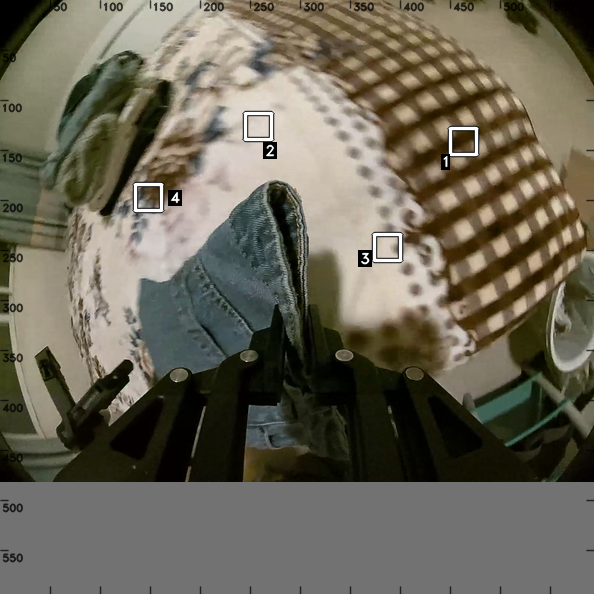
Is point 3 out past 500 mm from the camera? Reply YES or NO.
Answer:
NO.
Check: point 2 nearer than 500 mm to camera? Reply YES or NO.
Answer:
YES.
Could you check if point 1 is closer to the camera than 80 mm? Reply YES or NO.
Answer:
NO.
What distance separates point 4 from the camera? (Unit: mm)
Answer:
Depth: 385 mm.
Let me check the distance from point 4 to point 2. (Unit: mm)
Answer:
About 279 mm.
